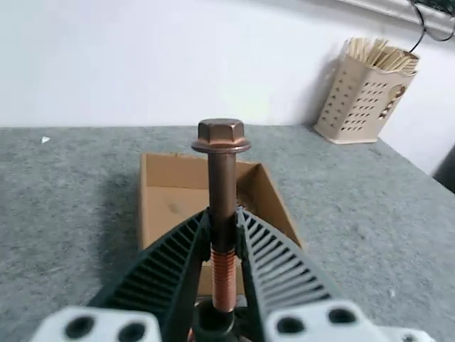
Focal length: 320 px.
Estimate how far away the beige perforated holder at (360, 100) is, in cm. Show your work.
Physical size ≈ 15.5 cm
Opposite edges: (341, 143), (378, 69)
Apparent size = sqrt((378 - 341)^2 + (143 - 69)^2) = 83 px
Depth = focal length * physical size / apparent size = 320 * 15.5 / 83 = 59.8 cm
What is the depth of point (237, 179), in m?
0.419
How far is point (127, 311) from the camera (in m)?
0.081
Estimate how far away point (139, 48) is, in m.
0.431
